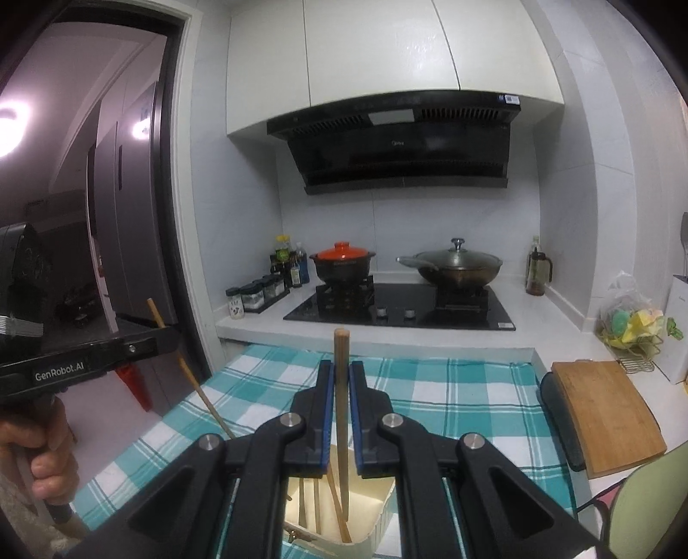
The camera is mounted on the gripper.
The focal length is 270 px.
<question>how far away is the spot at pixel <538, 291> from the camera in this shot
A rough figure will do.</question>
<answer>About 0.86 meters from the camera.</answer>
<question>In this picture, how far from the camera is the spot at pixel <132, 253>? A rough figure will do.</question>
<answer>Close to 0.90 meters.</answer>
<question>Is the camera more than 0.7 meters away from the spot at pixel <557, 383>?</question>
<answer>no</answer>
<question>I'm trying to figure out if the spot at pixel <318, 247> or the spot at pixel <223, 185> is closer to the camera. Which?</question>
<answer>It looks like the spot at pixel <223, 185> is nearer.</answer>
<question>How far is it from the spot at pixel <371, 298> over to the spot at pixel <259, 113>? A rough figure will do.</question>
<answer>My estimate is 0.84 meters.</answer>
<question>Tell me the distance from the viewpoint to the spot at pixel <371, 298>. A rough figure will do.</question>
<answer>Close to 0.99 meters.</answer>
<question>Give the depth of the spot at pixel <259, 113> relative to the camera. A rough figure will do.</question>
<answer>It's 0.77 meters away.</answer>
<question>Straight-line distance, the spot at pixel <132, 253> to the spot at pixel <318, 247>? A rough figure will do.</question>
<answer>Estimated: 0.91 meters.</answer>
